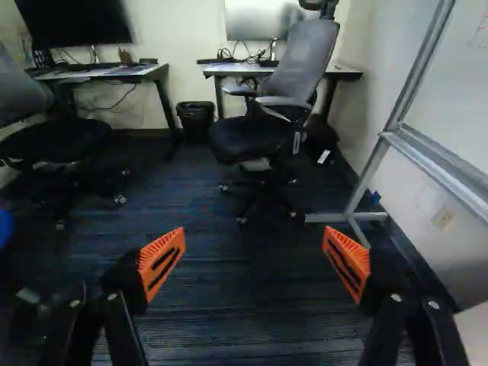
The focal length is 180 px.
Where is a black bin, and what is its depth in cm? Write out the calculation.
Pixel: (197, 116)
Opposite edges: (195, 101), (195, 142)
Size in pixels = 142 − 101 = 41 px
Actual size ≈ 42.3 cm
Distance from the camera = focal length × actual size / size in pixels = 180 × 42.3 / 41 = 185.7 cm
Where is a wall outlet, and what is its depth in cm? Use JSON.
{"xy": [444, 219], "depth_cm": 83.7}
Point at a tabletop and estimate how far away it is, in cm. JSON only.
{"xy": [228, 68], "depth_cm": 145.6}
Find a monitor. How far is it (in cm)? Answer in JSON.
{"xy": [259, 22], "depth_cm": 147.8}
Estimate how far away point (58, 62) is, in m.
1.682
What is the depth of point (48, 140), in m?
1.024
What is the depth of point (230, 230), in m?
1.193
